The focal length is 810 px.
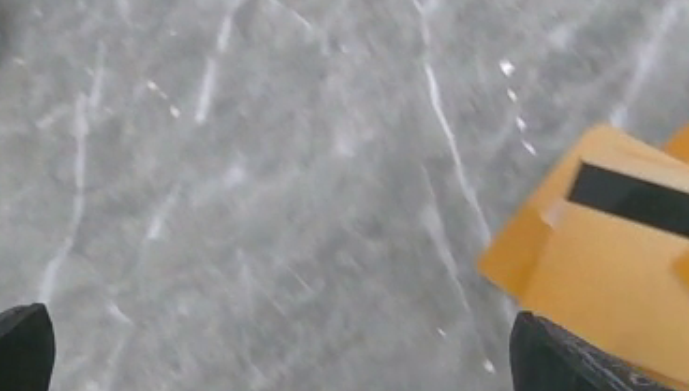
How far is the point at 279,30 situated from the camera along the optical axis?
0.284 m

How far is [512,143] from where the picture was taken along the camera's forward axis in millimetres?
246

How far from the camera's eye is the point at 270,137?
0.266m

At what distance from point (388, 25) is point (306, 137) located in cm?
4.8

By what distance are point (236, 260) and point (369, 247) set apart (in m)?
0.042

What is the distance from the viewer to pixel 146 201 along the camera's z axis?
0.265 metres

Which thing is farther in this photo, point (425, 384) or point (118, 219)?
point (118, 219)

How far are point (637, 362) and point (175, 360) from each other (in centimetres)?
12.9

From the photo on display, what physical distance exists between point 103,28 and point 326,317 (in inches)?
5.79

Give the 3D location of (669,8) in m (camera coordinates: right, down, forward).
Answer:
(0.100, -0.057, 0.255)

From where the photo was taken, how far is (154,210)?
0.263 m

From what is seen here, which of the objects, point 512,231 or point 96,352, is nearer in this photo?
point 512,231

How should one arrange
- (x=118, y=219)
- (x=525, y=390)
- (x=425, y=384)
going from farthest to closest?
(x=118, y=219) > (x=425, y=384) > (x=525, y=390)

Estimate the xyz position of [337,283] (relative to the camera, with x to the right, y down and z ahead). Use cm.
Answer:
(-0.2, 2.6, 23.8)

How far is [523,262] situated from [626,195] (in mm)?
33

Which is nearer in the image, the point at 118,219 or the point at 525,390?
the point at 525,390

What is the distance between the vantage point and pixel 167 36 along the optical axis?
0.294 m

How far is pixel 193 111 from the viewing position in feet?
0.909

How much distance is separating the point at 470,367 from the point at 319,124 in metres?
0.093

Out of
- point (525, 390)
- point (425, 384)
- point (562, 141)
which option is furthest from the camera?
point (562, 141)

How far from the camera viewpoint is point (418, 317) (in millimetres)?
228

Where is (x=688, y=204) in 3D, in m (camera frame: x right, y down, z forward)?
(0.089, 0.003, 0.213)

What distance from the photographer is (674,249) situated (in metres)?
0.208
